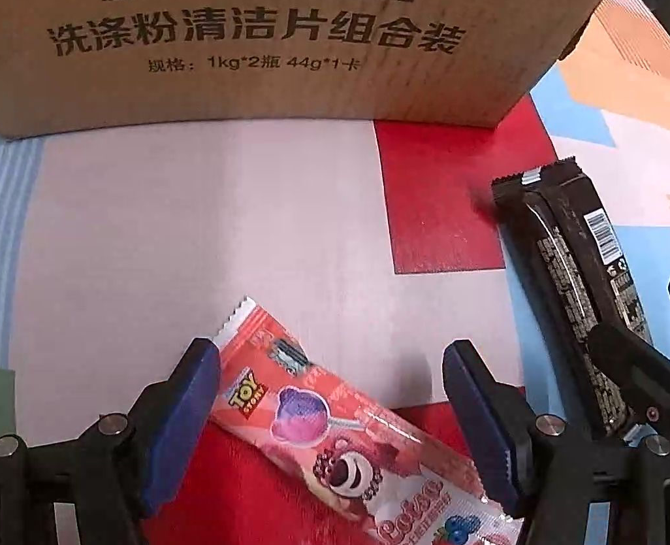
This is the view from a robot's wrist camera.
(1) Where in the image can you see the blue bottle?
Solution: No blue bottle in view.
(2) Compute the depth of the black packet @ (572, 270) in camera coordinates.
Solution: 13.6 cm.
